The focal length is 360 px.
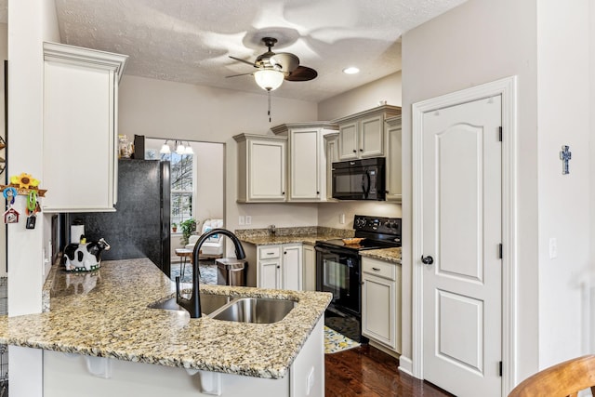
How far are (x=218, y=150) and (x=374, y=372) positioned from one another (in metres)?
6.31

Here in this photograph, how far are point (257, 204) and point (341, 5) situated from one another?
2681 mm

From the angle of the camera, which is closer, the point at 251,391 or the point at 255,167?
the point at 251,391

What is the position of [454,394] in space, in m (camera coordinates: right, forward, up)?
(1.05, 2.45, -1.32)

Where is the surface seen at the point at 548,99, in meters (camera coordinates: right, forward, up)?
(1.40, 2.04, 0.55)

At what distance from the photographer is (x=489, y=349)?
2225 mm

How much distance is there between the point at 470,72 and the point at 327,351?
2.45m

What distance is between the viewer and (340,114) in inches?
183

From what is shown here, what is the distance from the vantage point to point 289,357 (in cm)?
114

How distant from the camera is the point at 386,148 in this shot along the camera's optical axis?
11.3 ft

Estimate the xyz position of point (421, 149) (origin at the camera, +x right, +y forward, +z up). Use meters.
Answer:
(0.90, 2.65, 0.36)

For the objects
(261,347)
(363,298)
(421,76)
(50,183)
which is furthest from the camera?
(363,298)

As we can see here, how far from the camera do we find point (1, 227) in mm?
2088

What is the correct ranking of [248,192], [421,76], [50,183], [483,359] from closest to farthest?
[50,183] → [483,359] → [421,76] → [248,192]

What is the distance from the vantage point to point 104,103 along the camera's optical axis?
1.94 m

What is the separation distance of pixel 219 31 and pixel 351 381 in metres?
2.83

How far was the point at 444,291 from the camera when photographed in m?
2.50

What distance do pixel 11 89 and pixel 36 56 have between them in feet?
0.59

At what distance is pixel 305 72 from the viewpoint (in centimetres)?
309

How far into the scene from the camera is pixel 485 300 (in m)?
2.24

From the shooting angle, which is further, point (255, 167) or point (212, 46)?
point (255, 167)

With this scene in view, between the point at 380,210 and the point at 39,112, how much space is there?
10.5 ft
